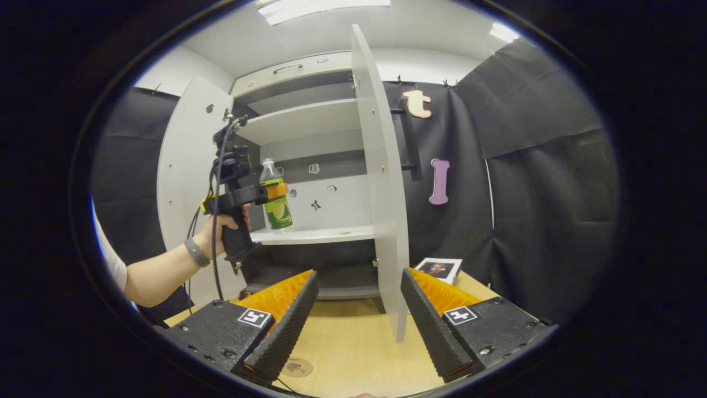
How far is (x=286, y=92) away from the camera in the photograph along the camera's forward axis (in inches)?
19.79

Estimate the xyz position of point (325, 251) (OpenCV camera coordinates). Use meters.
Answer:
(-0.131, 0.241, 0.749)

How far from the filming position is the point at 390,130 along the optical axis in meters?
0.194

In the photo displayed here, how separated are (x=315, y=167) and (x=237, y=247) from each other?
0.549m

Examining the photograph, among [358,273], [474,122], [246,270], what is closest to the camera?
[246,270]

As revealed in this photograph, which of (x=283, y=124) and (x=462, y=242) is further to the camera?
(x=462, y=242)

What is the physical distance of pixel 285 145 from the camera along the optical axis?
706 mm

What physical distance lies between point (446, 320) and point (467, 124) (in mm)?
1236

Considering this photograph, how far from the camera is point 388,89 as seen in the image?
0.935 m

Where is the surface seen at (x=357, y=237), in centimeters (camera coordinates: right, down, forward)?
(0.6, 10.1, 44.4)

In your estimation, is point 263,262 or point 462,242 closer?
point 263,262

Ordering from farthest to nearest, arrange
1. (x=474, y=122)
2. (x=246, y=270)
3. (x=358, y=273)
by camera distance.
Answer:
1. (x=474, y=122)
2. (x=358, y=273)
3. (x=246, y=270)

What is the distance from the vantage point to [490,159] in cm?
78.7

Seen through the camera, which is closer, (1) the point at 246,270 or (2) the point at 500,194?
(1) the point at 246,270

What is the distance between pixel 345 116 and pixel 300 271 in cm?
69.4

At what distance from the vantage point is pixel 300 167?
2.352ft

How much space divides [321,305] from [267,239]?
34.5cm

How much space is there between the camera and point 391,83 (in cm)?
94.5

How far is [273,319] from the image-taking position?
0.221ft

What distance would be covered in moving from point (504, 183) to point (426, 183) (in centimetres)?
47.6

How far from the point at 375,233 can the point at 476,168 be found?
874 mm

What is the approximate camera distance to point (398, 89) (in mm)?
937

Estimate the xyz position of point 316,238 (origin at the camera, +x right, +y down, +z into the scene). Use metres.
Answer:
(-0.102, 0.105, 0.450)
